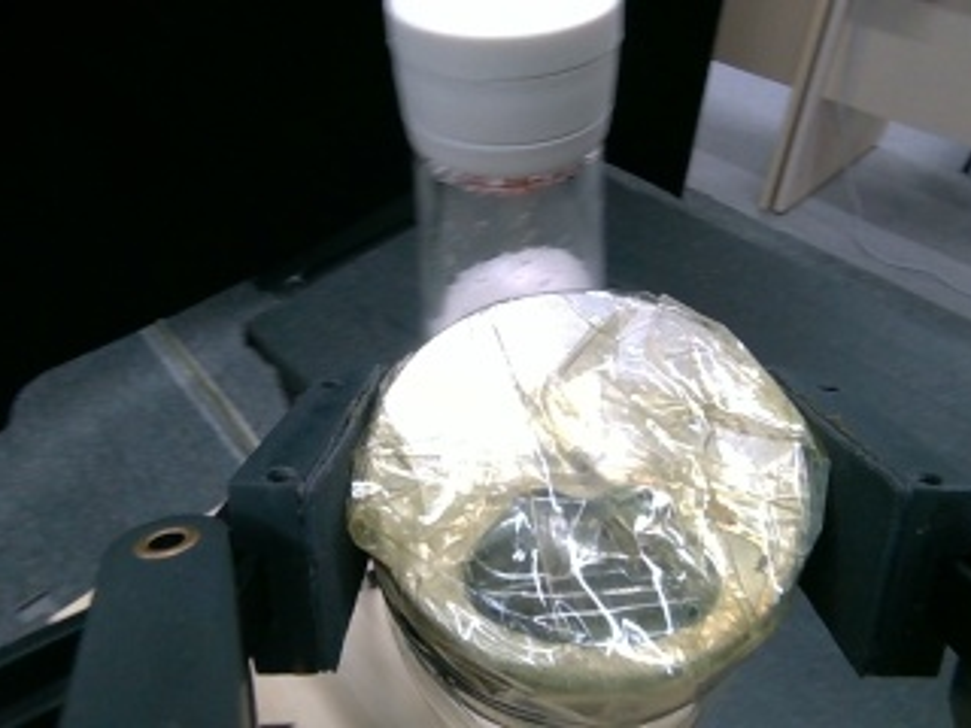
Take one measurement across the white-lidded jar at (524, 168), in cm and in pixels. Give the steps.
Physical size ~ 5.2 cm
Endpoints: (417, 168), (602, 168)
Size in the image = 602 - 417 = 185 px
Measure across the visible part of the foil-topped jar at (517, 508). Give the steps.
Physical size ~ 5.5 cm
Endpoints: (350, 508), (820, 508)
Size in the image = 820 - 350 = 470 px
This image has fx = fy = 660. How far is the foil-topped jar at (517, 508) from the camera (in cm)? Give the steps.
Depth = focal length * physical size / size in the image = 660 * 5.5 / 470 = 7.7 cm
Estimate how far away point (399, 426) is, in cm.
8.3
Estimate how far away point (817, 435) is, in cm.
8.3
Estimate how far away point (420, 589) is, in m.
0.072
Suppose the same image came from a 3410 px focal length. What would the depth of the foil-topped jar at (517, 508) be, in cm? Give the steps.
Depth = focal length * physical size / size in the image = 3410 * 5.5 / 470 = 39.9 cm
